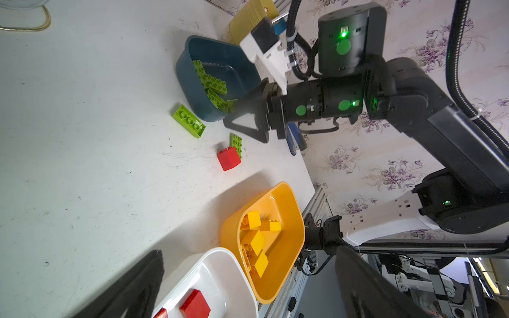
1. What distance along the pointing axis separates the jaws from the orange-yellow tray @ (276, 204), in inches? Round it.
About 13 inches.
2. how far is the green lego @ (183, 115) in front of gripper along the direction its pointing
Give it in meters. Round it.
About 0.29 meters.
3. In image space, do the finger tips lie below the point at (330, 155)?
Yes.
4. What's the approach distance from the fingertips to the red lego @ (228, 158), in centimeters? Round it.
About 28 centimeters.
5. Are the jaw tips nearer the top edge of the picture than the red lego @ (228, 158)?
No.
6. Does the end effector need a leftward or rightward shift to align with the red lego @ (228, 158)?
Left.
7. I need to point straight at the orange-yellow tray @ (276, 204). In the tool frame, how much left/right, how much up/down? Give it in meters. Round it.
Right: 0.08 meters / down: 0.26 meters.
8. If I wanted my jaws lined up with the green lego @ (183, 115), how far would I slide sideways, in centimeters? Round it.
Left: 13 centimeters.
